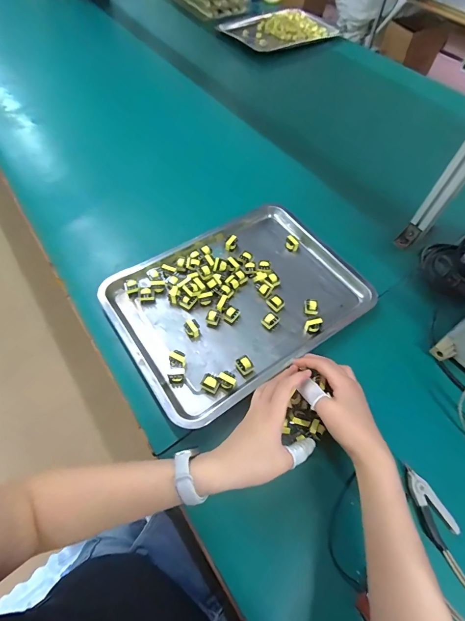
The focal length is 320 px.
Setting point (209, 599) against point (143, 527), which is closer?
point (209, 599)

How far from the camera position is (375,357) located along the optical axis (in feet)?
1.793

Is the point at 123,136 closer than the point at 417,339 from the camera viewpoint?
No

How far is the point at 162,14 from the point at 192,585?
5.183 ft

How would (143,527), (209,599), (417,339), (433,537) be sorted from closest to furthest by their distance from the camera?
(433,537)
(209,599)
(143,527)
(417,339)

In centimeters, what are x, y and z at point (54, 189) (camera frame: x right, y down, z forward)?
(-39.2, -26.6, 70.5)

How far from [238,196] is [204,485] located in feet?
2.807

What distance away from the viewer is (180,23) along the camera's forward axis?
1.106 m

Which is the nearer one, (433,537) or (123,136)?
(433,537)

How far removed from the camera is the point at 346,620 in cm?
34.3

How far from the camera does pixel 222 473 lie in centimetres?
34.6

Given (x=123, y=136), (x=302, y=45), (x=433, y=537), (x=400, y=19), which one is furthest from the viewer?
(x=400, y=19)

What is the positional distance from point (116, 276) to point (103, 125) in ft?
1.824

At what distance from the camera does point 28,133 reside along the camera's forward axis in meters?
0.768

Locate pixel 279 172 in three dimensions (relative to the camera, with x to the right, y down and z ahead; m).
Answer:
(0.151, -0.445, 1.034)

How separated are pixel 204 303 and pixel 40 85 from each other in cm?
83.0

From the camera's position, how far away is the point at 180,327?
1.694 ft

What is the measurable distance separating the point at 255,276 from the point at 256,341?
116 mm

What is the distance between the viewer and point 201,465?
1.147 ft

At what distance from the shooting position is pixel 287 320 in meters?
0.534

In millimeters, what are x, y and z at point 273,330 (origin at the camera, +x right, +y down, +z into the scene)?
(66, 32, 520)

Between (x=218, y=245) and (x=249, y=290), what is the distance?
0.115m

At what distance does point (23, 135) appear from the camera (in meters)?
0.765
